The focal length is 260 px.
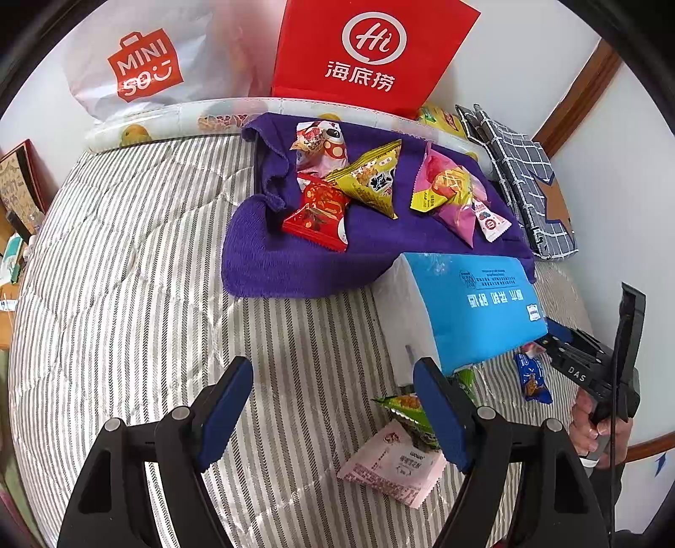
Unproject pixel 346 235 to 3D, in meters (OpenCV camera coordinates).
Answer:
(0.012, -0.051, 0.230)

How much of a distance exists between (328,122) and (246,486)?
0.300 meters

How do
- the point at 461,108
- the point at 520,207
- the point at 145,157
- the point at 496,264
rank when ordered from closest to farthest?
the point at 496,264
the point at 145,157
the point at 520,207
the point at 461,108

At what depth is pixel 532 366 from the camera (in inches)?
8.37

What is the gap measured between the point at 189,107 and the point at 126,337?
258 mm

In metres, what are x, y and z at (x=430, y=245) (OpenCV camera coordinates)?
(0.102, -0.049, 0.256)

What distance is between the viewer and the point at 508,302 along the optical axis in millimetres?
176

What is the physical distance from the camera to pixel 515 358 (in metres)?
0.229

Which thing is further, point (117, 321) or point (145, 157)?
point (145, 157)

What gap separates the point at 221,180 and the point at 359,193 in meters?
0.141

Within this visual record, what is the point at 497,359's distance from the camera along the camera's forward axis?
224 mm

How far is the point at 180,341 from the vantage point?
0.517ft

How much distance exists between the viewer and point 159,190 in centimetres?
20.5

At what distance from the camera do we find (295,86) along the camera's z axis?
26.7cm

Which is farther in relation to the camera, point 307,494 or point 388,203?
point 388,203

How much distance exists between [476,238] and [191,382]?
0.331m

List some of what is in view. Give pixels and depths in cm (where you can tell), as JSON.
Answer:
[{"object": "white plastic bag", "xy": [139, 68]}, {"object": "blue tissue pack", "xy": [468, 308], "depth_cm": 15.9}, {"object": "pink sachet", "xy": [395, 464], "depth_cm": 13.9}, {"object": "red paper bag", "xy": [367, 51]}, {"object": "purple towel", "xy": [295, 261], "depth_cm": 16.7}, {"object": "green snack bag", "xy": [409, 411], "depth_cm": 14.5}]

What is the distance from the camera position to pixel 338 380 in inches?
6.96
